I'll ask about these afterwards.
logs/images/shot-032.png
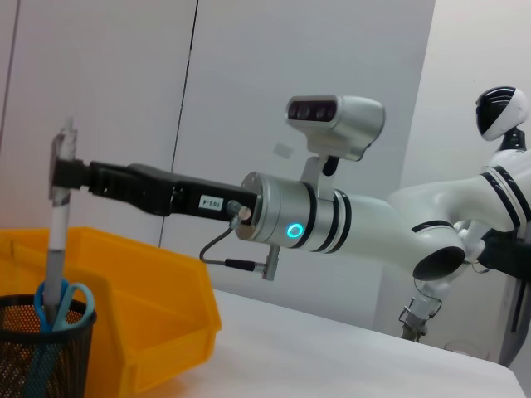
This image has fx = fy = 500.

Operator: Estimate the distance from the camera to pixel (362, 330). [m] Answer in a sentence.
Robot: I'd estimate 0.79 metres.
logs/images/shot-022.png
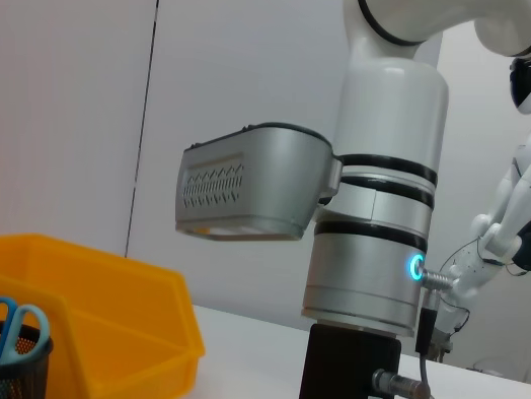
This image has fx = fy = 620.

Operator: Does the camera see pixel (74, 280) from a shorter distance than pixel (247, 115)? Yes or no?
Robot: Yes
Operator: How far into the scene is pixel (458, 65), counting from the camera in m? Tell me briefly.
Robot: About 2.39 metres from the camera.
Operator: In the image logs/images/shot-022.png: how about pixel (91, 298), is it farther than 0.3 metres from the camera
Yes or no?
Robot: Yes
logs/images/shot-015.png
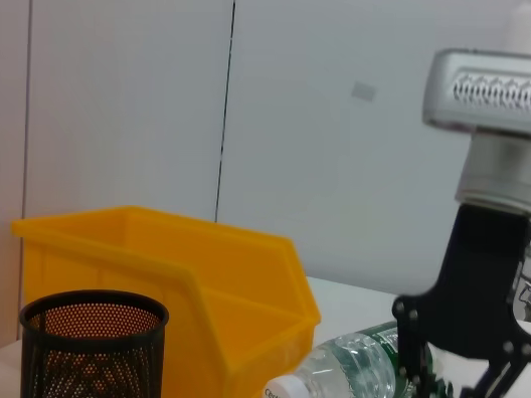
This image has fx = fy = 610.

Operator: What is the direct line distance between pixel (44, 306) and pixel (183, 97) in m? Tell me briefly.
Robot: Just about 0.44 metres.
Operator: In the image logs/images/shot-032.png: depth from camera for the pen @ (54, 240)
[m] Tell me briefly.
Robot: About 0.37 metres from the camera.
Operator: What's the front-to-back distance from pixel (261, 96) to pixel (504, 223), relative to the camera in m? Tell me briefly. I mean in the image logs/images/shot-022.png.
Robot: Looks like 1.06 metres.
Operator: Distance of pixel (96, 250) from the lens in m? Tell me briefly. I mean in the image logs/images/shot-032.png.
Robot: Depth: 0.59 metres.
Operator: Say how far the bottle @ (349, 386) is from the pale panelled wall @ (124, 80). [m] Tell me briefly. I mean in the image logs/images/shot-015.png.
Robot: 0.38 metres or so.
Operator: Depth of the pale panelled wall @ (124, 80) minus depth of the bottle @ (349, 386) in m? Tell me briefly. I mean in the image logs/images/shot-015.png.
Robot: Around 0.19 metres, I think.
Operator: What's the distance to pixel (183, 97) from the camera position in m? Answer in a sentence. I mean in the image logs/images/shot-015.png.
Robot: The camera is 0.75 metres from pixel (183, 97).
